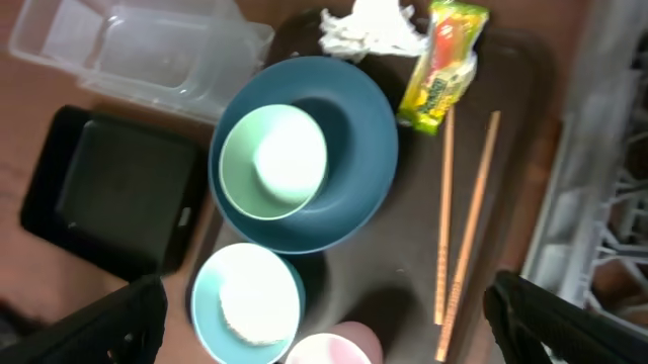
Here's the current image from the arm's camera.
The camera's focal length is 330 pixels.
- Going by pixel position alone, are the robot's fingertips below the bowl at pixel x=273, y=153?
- yes
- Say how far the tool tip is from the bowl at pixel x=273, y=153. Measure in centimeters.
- 29.8 cm
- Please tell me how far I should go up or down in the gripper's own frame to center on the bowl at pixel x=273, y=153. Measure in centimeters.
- down by 5.8 cm
